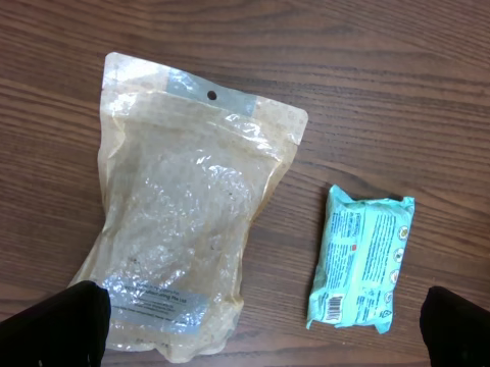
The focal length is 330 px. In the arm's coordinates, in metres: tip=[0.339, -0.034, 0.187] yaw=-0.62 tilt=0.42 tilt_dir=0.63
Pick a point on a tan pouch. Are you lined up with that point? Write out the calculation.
Tan pouch: pixel (202, 139)
Where the gripper would land: (229, 216)
Offset right in the picture: about -0.021 m
Offset up in the picture: about 0.059 m
Picture right, in the arm's axes = (cos(yaw), sin(yaw)) = (cos(-0.62), sin(-0.62)) = (0.814, -0.581)
Picture up, in the arm's axes = (-sin(yaw), cos(yaw)) = (0.581, 0.814)
Move = offset right * picture right + offset up * picture up = -0.021 * (0.814, -0.581) + 0.059 * (0.581, 0.814) = (0.017, 0.060) m
New position = tip + move = (0.339, -0.034) + (0.017, 0.060) = (0.356, 0.026) m
Length of the move = sqrt(0.017^2 + 0.060^2) = 0.062 m
Lined up (within 0.02 m)? 0.062 >= 0.02, so no
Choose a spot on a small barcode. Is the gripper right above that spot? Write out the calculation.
Small barcode: pixel (334, 310)
Where the gripper would land: (229, 216)
Offset right in the picture: about 0.092 m
Offset up in the picture: about -0.086 m
Picture right, in the arm's axes = (cos(yaw), sin(yaw)) = (cos(-0.62), sin(-0.62)) = (0.814, -0.581)
Picture up, in the arm's axes = (-sin(yaw), cos(yaw)) = (0.581, 0.814)
Move = offset right * picture right + offset up * picture up = 0.092 * (0.814, -0.581) + (-0.086) * (0.581, 0.814) = (0.025, -0.123) m
New position = tip + move = (0.339, -0.034) + (0.025, -0.123) = (0.364, -0.157) m
Length of the move = sqrt(0.025^2 + (-0.123)^2) = 0.126 m
Lined up (within 0.02 m)? 0.126 >= 0.02, so no
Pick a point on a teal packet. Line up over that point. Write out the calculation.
Teal packet: pixel (368, 223)
Where the gripper would land: (229, 216)
Offset right in the picture: about 0.115 m
Offset up in the picture: about -0.008 m
Picture right, in the arm's axes = (cos(yaw), sin(yaw)) = (cos(-0.62), sin(-0.62)) = (0.814, -0.581)
Picture up, in the arm's axes = (-sin(yaw), cos(yaw)) = (0.581, 0.814)
Move = offset right * picture right + offset up * picture up = 0.115 * (0.814, -0.581) + (-0.008) * (0.581, 0.814) = (0.089, -0.073) m
New position = tip + move = (0.339, -0.034) + (0.089, -0.073) = (0.428, -0.107) m
Length of the move = sqrt(0.089^2 + (-0.073)^2) = 0.115 m
Lined up already (within 0.02 m)? 0.115 >= 0.02, so no
